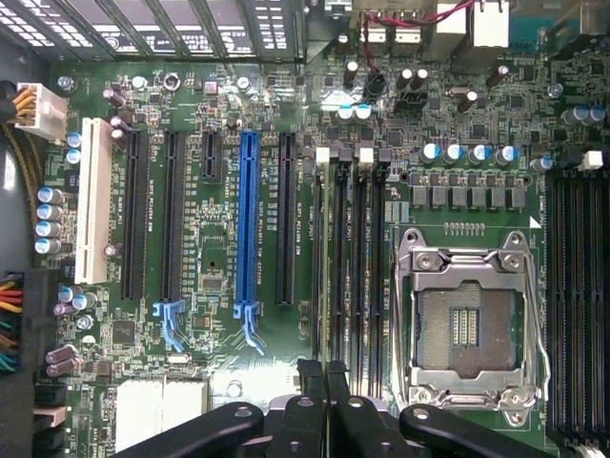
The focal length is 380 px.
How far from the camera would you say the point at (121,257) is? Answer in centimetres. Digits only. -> 20.0
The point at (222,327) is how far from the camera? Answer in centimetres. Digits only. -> 20.2
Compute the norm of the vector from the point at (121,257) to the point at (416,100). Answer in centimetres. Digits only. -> 17.8
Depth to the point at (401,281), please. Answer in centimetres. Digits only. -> 19.9
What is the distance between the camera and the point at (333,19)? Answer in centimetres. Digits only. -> 19.0
